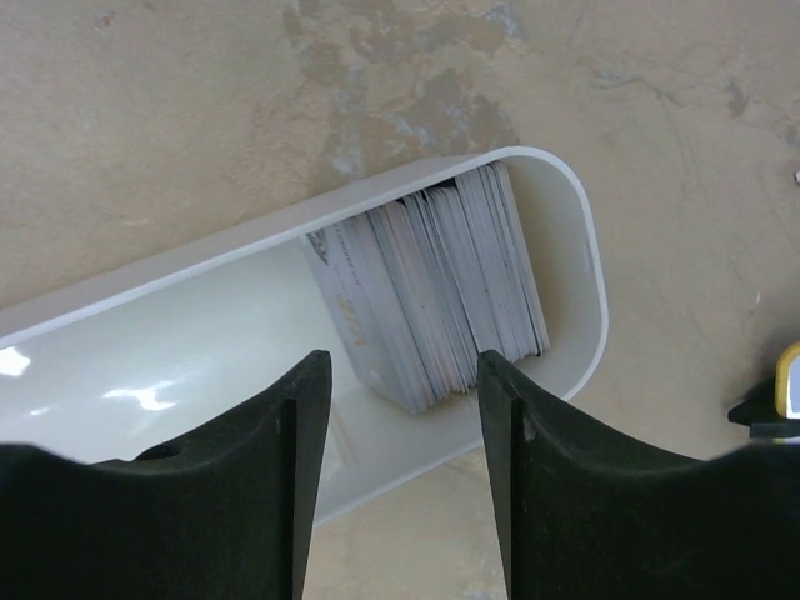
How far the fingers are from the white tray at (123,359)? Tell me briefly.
About 13.6 cm.

